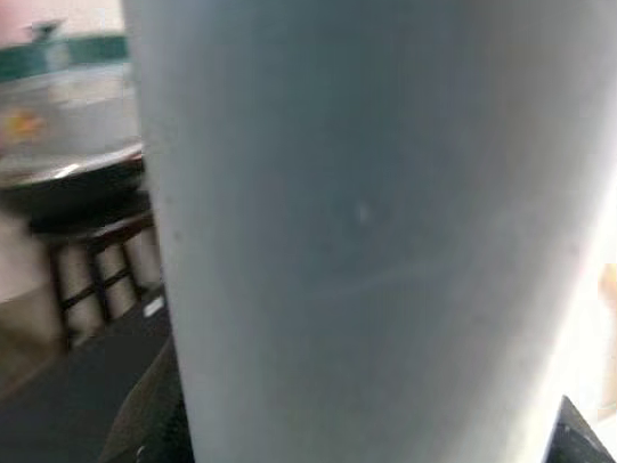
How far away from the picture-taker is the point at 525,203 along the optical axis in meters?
0.05

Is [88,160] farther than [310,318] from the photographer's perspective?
Yes

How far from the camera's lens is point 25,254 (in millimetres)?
755

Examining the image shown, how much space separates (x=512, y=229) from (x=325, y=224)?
0.065 feet

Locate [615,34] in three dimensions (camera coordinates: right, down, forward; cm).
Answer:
(2.9, -1.9, 4.6)

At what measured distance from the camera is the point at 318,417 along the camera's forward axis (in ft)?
0.19

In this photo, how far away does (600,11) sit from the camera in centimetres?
4.5

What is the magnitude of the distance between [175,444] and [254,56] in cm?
5.3

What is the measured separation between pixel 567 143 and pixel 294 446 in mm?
49

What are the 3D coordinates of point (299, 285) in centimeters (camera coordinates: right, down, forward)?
(-0.1, 0.6, 5.3)

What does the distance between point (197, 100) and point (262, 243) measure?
0.055ft

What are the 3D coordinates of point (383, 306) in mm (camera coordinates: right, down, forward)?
(8, 8, 52)

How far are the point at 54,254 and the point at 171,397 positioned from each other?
2.647ft

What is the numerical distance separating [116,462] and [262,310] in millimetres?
32

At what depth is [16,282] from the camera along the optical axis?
3.016 ft

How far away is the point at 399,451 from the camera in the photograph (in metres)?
0.06

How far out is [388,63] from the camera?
0.144ft

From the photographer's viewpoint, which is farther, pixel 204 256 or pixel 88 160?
pixel 88 160

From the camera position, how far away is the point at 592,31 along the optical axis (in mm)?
45

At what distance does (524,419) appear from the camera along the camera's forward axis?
62 mm
